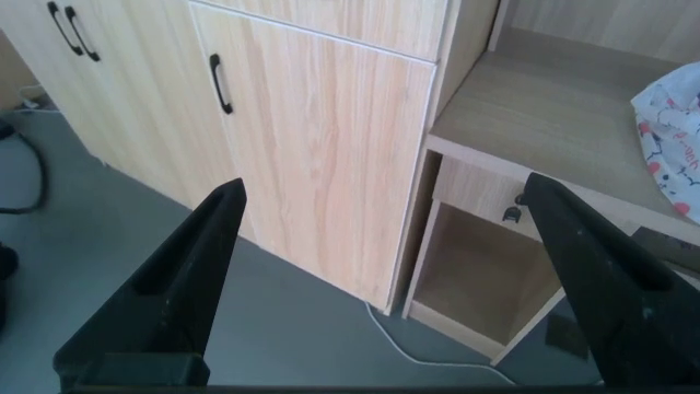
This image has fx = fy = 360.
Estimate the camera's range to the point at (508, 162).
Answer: 51.6 cm
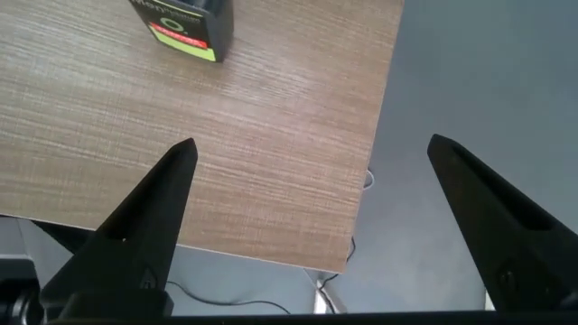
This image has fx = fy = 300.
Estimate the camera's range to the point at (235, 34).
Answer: 28.2 cm
